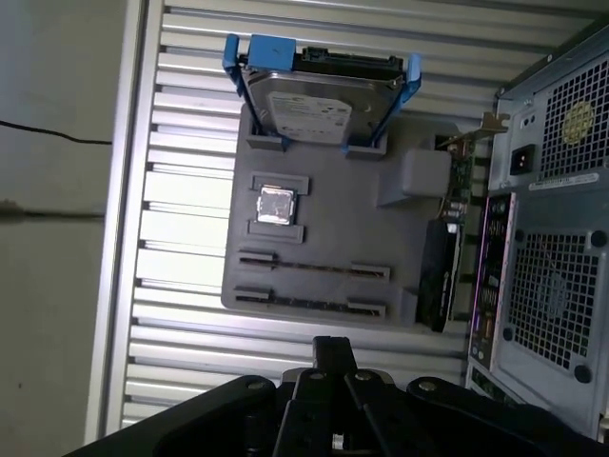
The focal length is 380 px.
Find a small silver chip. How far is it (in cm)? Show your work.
Position in the image: (276, 205)
Edges: (257, 202), (294, 207)
Size in the image = √((294 - 257)² + (207 - 202)²) = 37 px
Physical size ≈ 3.6 cm
Distance from the camera = focal length × physical size / size in the image = 380 × 3.6 / 37 = 37.0 cm
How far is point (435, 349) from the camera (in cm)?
37.7
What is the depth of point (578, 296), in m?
0.235
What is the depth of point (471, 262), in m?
0.379
